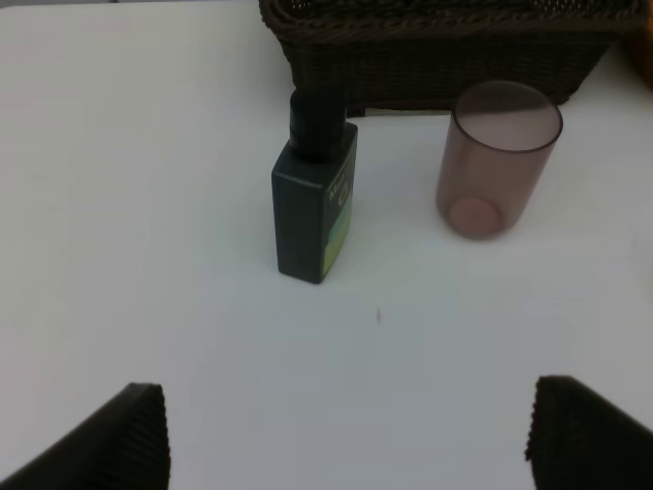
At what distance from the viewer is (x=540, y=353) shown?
395mm

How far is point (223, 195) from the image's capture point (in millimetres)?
473

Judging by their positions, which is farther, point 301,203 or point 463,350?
point 463,350

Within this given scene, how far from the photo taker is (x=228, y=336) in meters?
0.397

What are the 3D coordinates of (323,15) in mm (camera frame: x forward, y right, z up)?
(449, -6, 167)

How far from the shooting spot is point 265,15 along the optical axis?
45.1cm

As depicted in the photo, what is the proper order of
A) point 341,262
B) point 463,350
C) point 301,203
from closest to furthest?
1. point 301,203
2. point 463,350
3. point 341,262

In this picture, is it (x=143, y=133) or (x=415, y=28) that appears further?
(x=143, y=133)

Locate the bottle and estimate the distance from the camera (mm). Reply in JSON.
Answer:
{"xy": [314, 199], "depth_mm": 347}

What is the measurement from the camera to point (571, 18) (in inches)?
17.37

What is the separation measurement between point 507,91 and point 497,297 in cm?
13.7

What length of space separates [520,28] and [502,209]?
0.444 ft

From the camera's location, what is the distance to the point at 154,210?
1.514 ft

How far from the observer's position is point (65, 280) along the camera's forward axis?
42.1 cm

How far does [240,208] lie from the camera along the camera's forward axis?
1.526 feet

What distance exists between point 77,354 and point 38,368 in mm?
23

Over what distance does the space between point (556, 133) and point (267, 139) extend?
233mm

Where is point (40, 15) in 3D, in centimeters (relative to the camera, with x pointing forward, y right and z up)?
(61.4, -28.7, 22.8)
